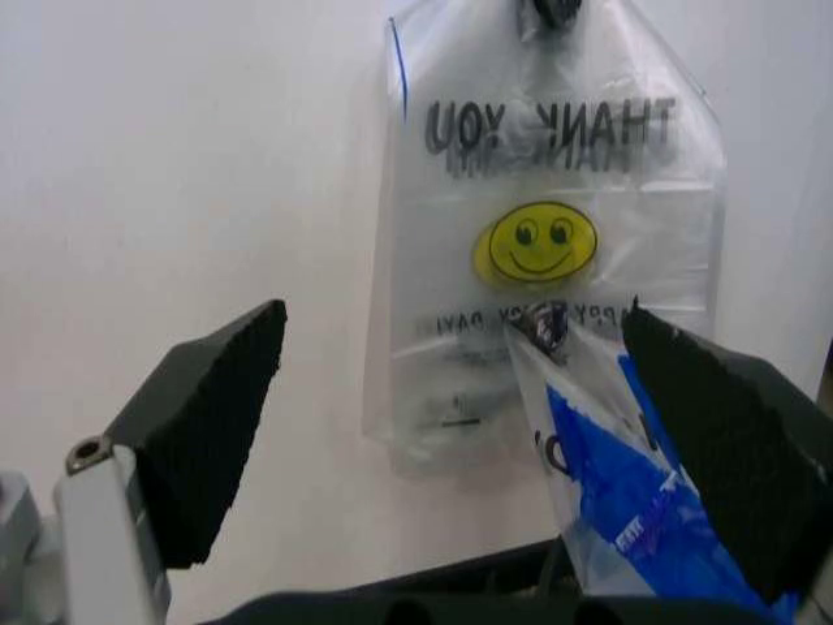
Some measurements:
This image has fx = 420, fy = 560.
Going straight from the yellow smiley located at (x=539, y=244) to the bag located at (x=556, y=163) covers 6.0 cm.
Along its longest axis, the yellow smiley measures 12.0 cm.
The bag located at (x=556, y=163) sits 40.6 cm from the camera.
